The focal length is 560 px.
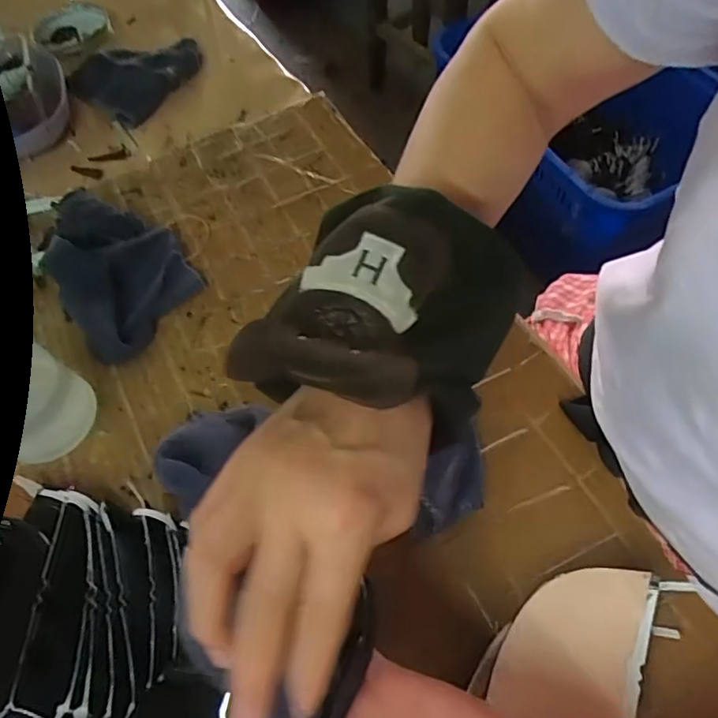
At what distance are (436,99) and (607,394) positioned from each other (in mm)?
185

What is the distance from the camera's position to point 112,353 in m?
0.40

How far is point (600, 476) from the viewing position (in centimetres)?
35.0

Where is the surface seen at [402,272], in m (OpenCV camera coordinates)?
(0.019, -0.038, 0.246)

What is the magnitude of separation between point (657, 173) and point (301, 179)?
3.901 feet

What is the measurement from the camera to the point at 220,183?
1.592ft

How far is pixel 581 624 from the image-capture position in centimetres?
29.4

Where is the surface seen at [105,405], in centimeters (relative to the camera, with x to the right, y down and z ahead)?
(-17.5, 3.2, 38.8)

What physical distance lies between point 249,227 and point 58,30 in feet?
1.16

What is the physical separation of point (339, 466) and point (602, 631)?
0.621 feet

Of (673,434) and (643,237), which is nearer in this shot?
(673,434)

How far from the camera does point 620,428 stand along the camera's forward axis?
11.66 inches

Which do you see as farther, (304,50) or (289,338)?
(304,50)

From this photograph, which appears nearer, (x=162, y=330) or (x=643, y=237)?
(x=162, y=330)

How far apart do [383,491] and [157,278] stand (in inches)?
11.39

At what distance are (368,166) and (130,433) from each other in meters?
0.29

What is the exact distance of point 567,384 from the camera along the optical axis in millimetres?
384

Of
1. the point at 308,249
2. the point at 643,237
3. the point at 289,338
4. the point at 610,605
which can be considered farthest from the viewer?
the point at 643,237

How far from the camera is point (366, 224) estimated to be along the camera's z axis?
0.823 feet

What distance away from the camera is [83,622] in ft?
0.85

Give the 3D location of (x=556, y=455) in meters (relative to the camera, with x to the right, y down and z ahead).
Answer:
(0.126, 0.062, 0.359)

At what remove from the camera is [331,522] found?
0.662 ft

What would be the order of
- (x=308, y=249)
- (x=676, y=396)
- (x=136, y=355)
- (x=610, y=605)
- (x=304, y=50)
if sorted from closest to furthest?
(x=676, y=396)
(x=610, y=605)
(x=136, y=355)
(x=308, y=249)
(x=304, y=50)
